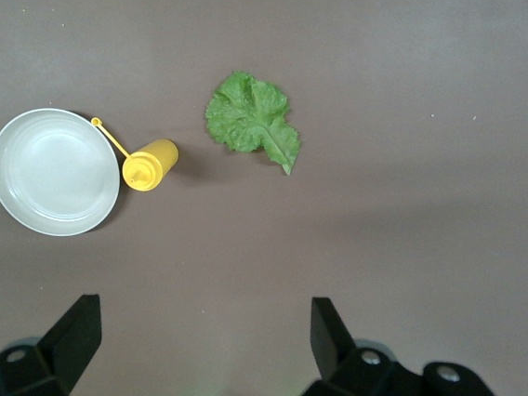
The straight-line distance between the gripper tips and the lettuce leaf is 402 mm.
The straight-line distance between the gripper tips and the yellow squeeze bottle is 269 mm.
